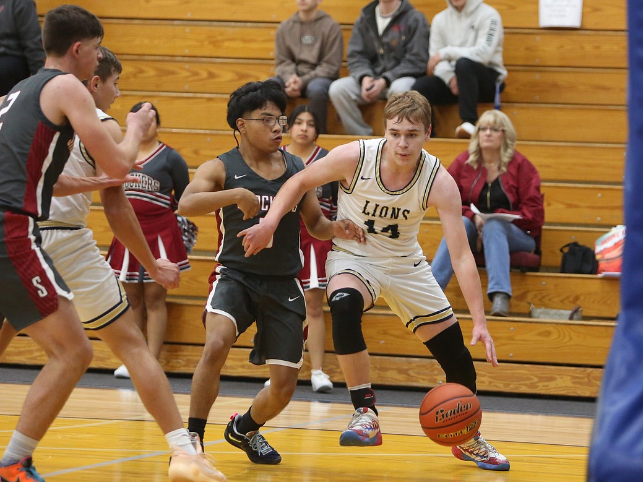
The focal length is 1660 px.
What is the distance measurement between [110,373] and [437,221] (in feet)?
10.6

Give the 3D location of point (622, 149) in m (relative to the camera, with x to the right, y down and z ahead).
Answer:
(2.87, -0.87, 15.85)

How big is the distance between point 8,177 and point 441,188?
298 centimetres

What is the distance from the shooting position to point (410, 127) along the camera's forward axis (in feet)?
26.5

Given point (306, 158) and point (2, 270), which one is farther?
point (306, 158)

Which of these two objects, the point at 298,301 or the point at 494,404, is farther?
the point at 494,404

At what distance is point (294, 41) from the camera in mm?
16842

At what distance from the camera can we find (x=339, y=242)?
28.9 ft

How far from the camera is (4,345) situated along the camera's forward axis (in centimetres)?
707

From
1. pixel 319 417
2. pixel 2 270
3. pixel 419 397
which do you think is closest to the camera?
pixel 2 270

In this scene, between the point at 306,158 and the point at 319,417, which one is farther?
the point at 306,158

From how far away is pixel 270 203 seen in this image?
8.21 m

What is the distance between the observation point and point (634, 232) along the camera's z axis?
291cm

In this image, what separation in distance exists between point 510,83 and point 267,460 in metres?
10.5

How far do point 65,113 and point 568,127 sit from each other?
1164 cm

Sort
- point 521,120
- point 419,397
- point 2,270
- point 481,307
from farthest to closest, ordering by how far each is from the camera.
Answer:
point 521,120 > point 419,397 > point 481,307 > point 2,270

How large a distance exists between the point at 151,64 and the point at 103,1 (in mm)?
1127

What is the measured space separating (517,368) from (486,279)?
1.18 meters

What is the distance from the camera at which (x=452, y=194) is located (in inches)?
328

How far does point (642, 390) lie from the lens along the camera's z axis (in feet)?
9.23

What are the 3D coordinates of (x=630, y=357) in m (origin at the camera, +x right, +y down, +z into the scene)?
(0.54, 0.21, 2.91)

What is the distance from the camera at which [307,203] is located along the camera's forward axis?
8367 millimetres

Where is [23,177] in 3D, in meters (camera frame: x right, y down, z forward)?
(-1.06, -0.23, 5.90)
